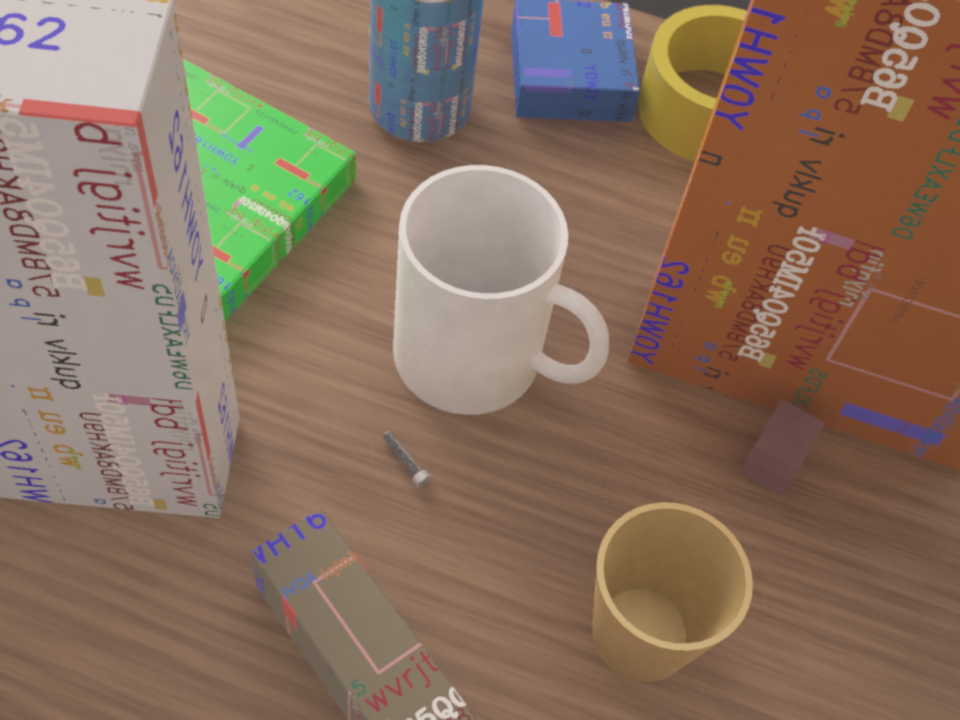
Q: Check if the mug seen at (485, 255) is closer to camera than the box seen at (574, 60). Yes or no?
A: yes
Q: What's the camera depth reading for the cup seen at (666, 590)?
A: 62.3 centimetres or so.
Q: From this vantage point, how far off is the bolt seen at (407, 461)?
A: About 65.4 centimetres from the camera.
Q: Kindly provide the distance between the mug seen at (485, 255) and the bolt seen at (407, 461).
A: Best guess: 12.5 centimetres.
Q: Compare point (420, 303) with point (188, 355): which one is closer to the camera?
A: It looks like point (188, 355) is nearer.
